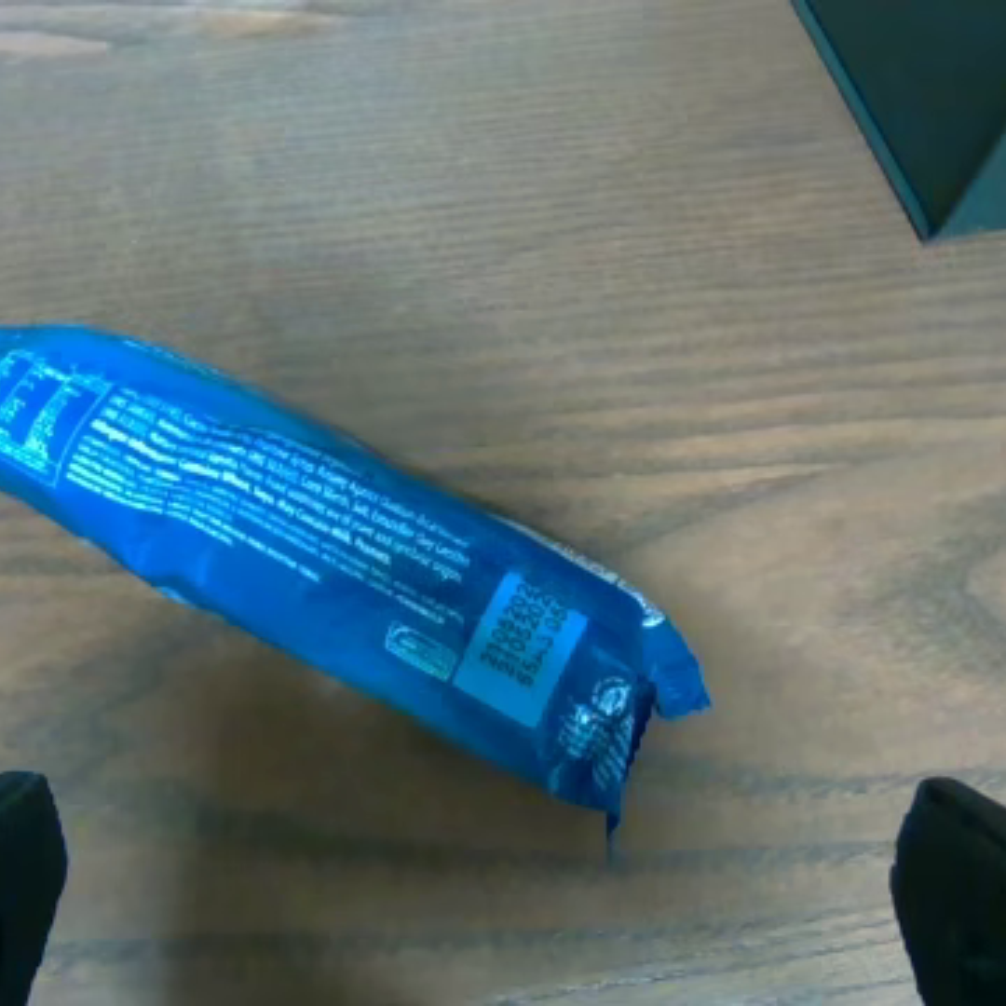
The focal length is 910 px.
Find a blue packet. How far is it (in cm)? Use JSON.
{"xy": [236, 501], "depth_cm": 17.6}
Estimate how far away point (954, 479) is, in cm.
22.1
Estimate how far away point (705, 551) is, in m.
0.213
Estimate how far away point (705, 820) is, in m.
0.188
